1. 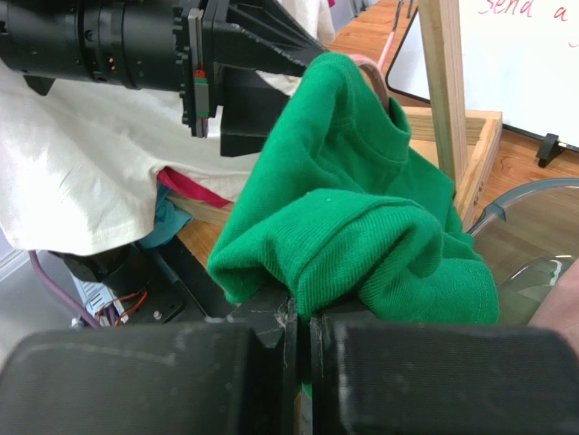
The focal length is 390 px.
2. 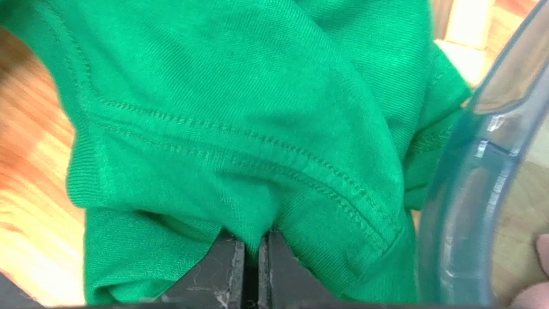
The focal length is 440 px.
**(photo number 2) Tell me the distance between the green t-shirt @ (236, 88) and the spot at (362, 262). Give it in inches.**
About 2.6 in.

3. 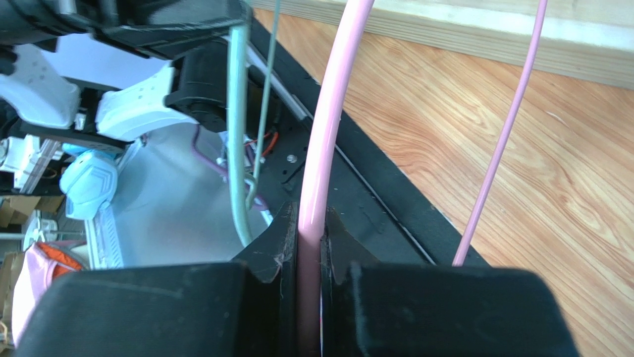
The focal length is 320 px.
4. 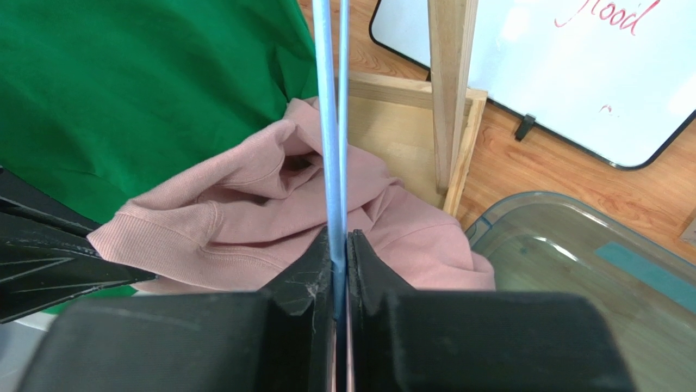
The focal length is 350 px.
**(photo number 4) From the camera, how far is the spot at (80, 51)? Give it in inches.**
About 9.1 in.

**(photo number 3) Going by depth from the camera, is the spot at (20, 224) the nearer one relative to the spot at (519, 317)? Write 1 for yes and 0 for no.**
0

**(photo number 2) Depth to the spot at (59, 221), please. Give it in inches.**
About 7.9 in.

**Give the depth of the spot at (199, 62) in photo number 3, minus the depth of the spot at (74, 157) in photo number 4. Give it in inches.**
3.0 in.

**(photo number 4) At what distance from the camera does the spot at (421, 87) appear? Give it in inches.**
About 19.3 in.

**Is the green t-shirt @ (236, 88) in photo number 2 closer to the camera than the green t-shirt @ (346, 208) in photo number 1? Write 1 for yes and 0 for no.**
0

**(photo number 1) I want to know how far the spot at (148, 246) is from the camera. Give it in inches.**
About 24.3 in.

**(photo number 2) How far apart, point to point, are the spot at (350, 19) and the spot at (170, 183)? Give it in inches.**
About 3.0 in.

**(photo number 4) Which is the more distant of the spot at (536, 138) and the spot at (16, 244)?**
The spot at (536, 138).

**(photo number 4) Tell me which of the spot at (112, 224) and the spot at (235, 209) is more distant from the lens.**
The spot at (235, 209).

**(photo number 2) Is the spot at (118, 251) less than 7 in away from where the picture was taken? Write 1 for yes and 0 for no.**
1

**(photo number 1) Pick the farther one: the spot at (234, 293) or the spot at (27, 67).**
The spot at (27, 67).

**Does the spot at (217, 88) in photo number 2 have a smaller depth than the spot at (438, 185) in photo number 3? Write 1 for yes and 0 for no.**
1

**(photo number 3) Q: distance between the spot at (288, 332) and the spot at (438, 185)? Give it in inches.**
About 10.4 in.

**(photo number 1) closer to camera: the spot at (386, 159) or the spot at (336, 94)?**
The spot at (336, 94).

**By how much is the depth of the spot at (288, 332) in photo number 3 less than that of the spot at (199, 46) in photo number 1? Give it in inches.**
5.7 in.

